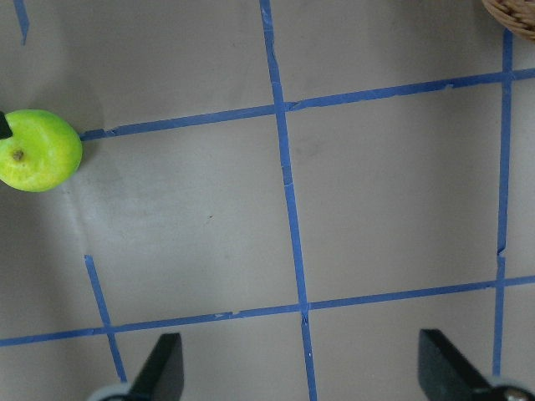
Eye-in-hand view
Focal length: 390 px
Looking through the wrist camera, on which side of the gripper would you not find the lime green apple at (42, 154): left or right?
right
During a left-to-right gripper sweep in the camera's view, is the lime green apple at (42, 154) reached before or after the gripper's present spot?
before
If I push the basket at (515, 14) from its left side, will it move toward the centre or away from the centre of the photo?
away from the centre
